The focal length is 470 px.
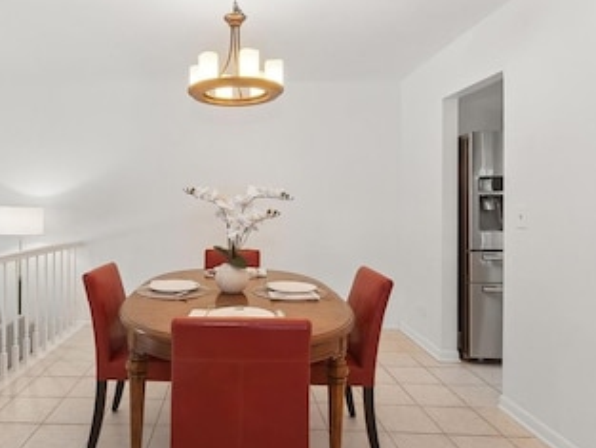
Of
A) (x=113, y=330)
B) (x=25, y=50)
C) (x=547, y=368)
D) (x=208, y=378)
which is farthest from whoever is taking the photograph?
(x=25, y=50)

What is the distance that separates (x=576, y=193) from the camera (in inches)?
99.2

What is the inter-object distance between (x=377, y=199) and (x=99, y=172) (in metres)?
2.72

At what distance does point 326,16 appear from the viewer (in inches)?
118

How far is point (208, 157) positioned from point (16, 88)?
79.1 inches

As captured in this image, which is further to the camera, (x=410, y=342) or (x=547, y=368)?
(x=410, y=342)

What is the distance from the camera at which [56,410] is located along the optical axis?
2558 millimetres

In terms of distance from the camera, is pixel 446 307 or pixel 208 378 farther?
pixel 446 307

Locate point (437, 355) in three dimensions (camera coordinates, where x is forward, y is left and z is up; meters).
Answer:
(4.06, -1.05, -1.04)

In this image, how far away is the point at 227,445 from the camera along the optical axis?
1.50m

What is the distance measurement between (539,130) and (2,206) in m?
4.16

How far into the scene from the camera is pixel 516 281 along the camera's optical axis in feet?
9.73

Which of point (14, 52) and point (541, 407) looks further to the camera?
point (14, 52)

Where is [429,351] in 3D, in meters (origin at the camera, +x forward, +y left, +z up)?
(4.20, -1.02, -1.04)

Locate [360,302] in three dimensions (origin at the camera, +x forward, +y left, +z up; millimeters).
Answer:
(2581, -294, -403)

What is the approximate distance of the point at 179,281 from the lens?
2.54 metres

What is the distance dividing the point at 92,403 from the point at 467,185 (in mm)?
3117

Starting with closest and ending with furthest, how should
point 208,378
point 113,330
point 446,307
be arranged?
point 208,378
point 113,330
point 446,307

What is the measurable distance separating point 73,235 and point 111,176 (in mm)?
690

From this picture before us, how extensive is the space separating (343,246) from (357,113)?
1.30 meters

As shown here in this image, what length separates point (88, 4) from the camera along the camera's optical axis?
8.42ft

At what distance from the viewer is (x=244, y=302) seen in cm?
228

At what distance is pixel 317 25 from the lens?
3.16 meters
